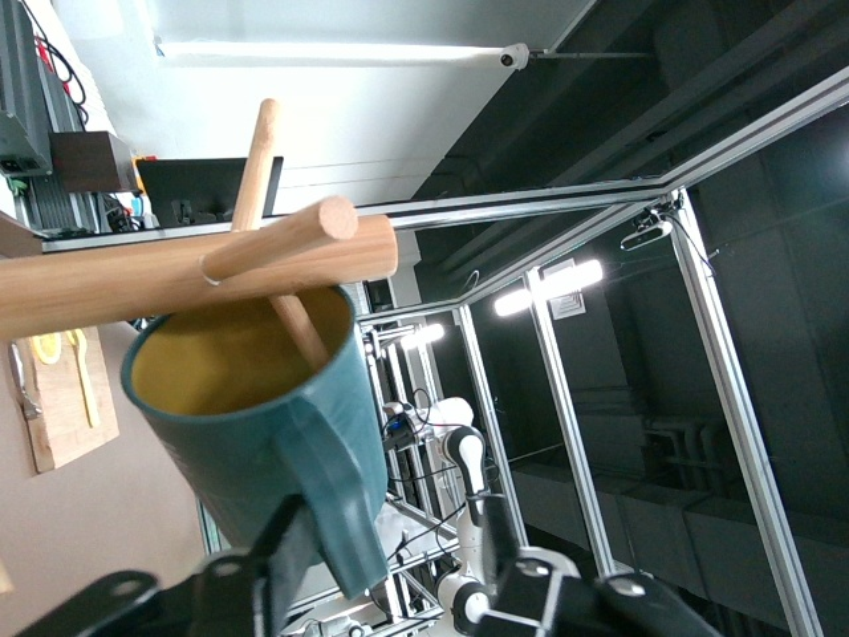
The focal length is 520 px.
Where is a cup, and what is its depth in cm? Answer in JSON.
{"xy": [258, 427], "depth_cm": 14.0}
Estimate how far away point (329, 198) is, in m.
0.110
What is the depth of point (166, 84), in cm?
336.6
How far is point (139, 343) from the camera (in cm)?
17.6
